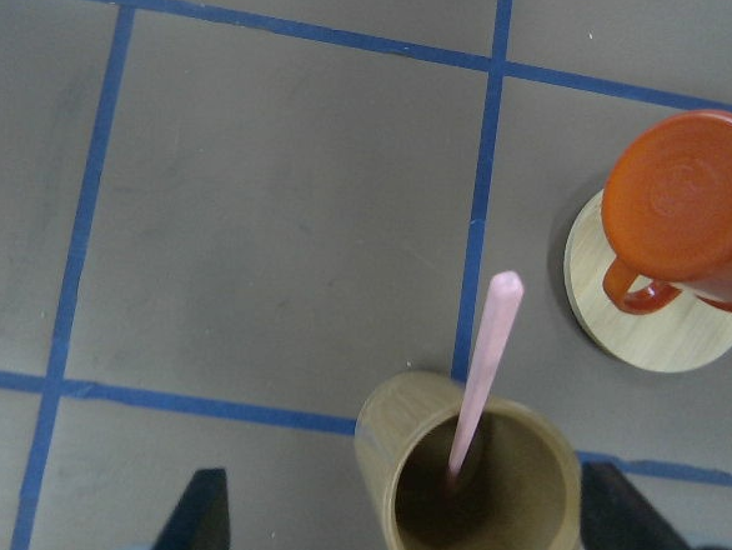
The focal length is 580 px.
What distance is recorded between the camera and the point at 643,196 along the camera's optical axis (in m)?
0.227

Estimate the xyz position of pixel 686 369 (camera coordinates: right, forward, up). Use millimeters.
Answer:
(199, 360, -58)

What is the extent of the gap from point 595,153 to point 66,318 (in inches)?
13.54

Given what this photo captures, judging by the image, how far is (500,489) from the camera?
299 mm

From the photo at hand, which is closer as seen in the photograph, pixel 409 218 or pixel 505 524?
pixel 505 524

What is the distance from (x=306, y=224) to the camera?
355 millimetres

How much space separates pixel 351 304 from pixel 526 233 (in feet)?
0.395

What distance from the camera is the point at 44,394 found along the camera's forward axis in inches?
13.19

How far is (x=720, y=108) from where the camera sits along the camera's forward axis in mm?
387

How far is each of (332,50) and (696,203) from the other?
0.238 metres

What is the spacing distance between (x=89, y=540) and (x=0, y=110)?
10.20 inches

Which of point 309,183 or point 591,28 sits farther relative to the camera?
point 591,28

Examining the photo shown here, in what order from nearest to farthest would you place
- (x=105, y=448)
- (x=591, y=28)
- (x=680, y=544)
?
1. (x=680, y=544)
2. (x=105, y=448)
3. (x=591, y=28)

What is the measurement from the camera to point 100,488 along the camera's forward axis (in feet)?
1.098

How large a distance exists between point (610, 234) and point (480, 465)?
16.0 cm

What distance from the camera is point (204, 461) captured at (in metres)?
0.341

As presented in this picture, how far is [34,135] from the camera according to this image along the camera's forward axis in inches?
13.53

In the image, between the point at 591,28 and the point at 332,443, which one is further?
the point at 591,28

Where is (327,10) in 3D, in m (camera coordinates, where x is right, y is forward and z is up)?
(-0.024, 0.365, 0.169)

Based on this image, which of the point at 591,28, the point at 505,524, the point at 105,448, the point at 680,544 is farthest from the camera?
the point at 591,28

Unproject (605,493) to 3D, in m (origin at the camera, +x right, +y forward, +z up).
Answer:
(0.055, 0.133, -0.050)

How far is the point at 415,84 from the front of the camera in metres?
0.367

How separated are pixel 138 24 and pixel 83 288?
16.6cm
